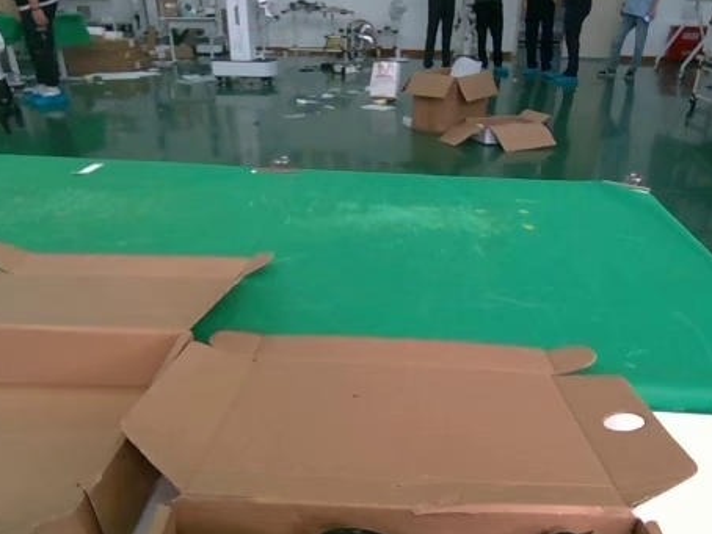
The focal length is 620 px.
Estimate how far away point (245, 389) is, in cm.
42.0
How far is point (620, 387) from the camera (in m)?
0.44
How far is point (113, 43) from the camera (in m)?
5.45
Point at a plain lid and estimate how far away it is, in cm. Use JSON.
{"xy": [424, 426], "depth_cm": 38.8}
